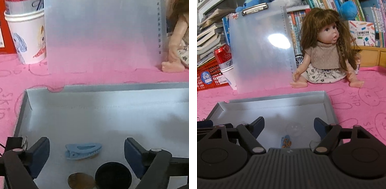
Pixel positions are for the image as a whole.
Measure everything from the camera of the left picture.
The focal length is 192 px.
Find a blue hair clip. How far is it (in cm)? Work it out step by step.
Position in the image: (83, 151)
Edges: (65, 152), (99, 150)
Size in the image = √((99 - 65)² + (152 - 150)²) = 34 px
Physical size ≈ 3.6 cm
Depth = focal length × physical size / size in the image = 192 × 3.6 / 34 = 20.3 cm
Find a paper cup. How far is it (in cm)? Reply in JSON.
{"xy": [29, 37], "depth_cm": 30.4}
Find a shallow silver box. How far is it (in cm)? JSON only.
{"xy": [141, 89], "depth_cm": 24.1}
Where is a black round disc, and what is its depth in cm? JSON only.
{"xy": [113, 177], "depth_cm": 16.3}
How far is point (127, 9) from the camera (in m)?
0.316
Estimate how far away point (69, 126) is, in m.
0.220
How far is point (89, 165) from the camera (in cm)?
18.3
